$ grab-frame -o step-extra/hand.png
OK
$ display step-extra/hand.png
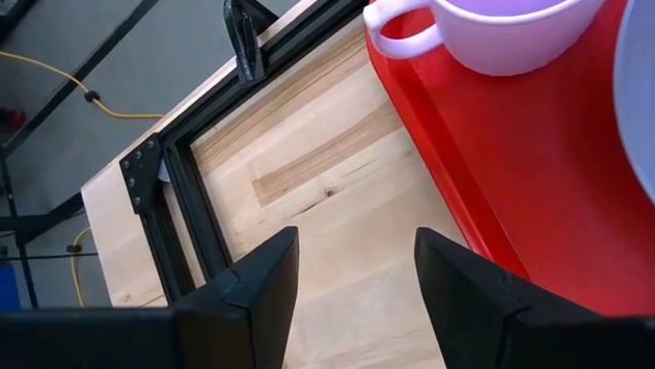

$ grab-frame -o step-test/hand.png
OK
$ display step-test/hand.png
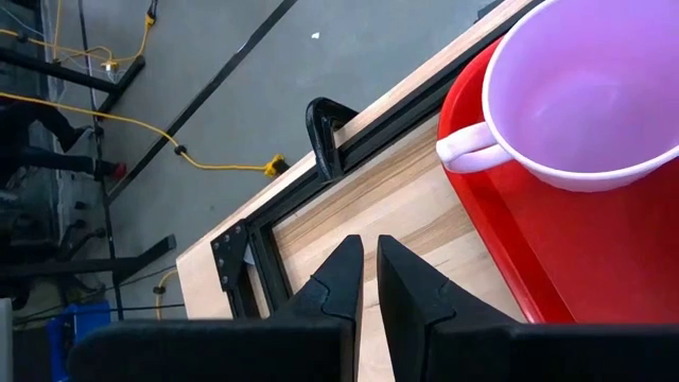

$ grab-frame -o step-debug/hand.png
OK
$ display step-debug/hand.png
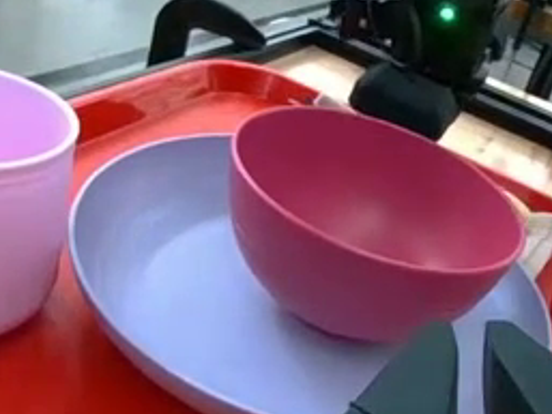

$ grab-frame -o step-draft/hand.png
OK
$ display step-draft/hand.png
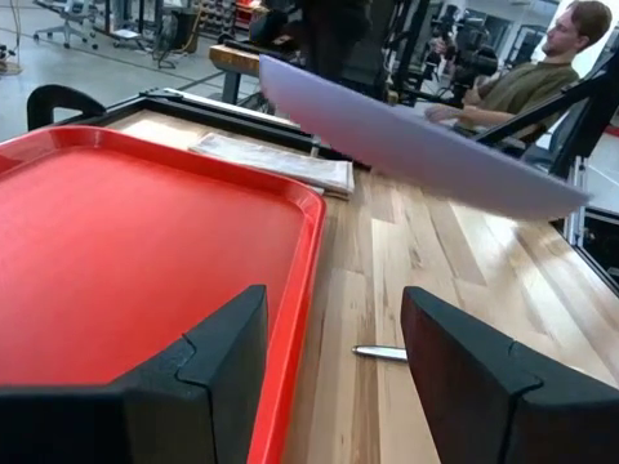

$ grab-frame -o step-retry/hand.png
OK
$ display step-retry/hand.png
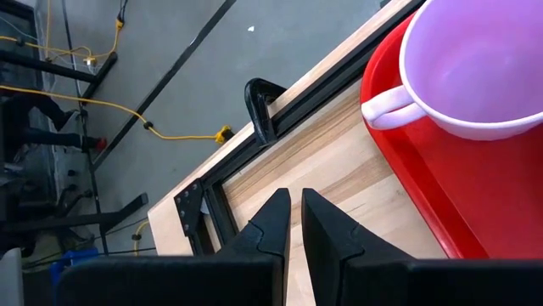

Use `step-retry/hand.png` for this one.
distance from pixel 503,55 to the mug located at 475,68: 1.7 cm
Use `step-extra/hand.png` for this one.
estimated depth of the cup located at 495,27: 14.2 cm
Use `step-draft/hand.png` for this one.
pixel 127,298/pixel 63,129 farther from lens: pixel 63,129
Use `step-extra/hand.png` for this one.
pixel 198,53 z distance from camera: 152.5 cm
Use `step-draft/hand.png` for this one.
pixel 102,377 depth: 25.3 cm
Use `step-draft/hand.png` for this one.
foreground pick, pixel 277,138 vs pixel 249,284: pixel 249,284
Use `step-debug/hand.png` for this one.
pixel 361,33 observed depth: 50.3 cm
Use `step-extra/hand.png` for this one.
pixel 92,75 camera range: 189.5 cm
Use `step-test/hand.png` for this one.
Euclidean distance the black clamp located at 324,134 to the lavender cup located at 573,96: 18.6 cm
